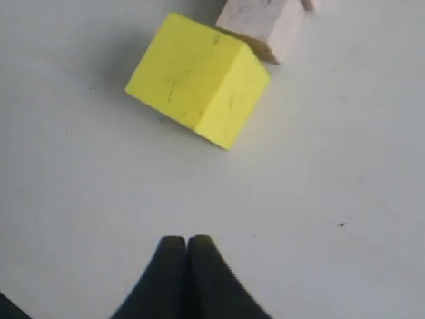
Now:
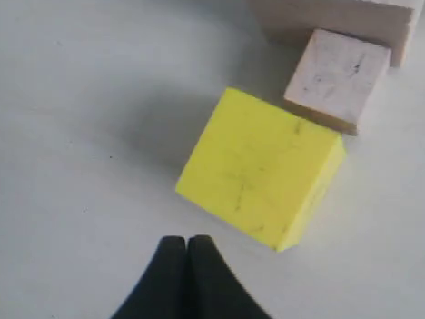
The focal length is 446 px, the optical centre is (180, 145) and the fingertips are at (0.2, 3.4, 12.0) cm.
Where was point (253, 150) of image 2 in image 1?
[184, 57]
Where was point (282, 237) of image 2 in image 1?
[199, 119]
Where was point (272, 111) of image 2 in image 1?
[199, 27]
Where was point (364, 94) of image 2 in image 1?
[273, 19]
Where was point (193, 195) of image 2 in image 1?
[138, 93]
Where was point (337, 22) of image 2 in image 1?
out of view
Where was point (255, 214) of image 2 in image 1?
[181, 103]
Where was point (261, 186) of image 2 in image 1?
[187, 83]
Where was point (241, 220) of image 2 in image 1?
[171, 109]
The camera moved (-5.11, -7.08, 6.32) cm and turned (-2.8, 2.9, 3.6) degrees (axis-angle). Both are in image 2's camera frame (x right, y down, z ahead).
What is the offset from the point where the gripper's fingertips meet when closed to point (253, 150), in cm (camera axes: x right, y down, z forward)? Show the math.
Match in image 1: (184, 57)
Lens distortion: small
Without the rotation = (184, 57) rotated by (2.8, -2.9, -3.6) degrees = (155, 35)
Parallax in y = 35 − 150 = -115 px
Pixels from centre = 35 − 145 = -110 px
Depth = (focal length × move down − pixels from centre × move ahead) / parallax = (446 × (-7.08) − (-110) × 6.32) / (-115) = (-3157.68 − (-695.2)) / (-115) = -2462.48 / (-115) = 21.4 cm
Right of the camera = (x − centre x) × depth / focal length = (253 − 180) × 21.4 / 446 = 3.5 cm
Down from the camera = (y − centre y) × depth / focal length = (150 − 145) × 21.4 / 446 = 0.2 cm
From the fingertips = (right, down, depth) − fingertips = (3.5, 0.2, 21.4) − (0.2, 3.4, 12.0) = (3.3, -3.2, 9.4) cm
If I closed now, would that point be between the fingertips? no
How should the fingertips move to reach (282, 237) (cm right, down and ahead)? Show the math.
Match in image 1: (199, 119)
Lens distortion: small
Without the rotation = (199, 119) rotated by (2.8, -2.9, -3.6) degrees = (174, 97)
Parallax in y = 97 − 237 = -140 px
Pixels from centre = 97 − 145 = -48 px
Depth = (focal length × move down − pixels from centre × move ahead) / parallax = (446 × (-7.08) − (-48) × 6.32) / (-140) = (-3157.68 − (-303.36)) / (-140) = -2854.32 / (-140) = 20.4 cm
Right of the camera = (x − centre x) × depth / focal length = (282 − 180) × 20.4 / 446 = 4.7 cm
Down from the camera = (y − centre y) × depth / focal length = (237 − 145) × 20.4 / 446 = 4.2 cm
From the fingertips = (right, down, depth) − fingertips = (4.7, 4.2, 20.4) − (0.2, 3.4, 12.0) = (4.5, 0.8, 8.4) cm
If I closed now, would that point be between the fingertips? no
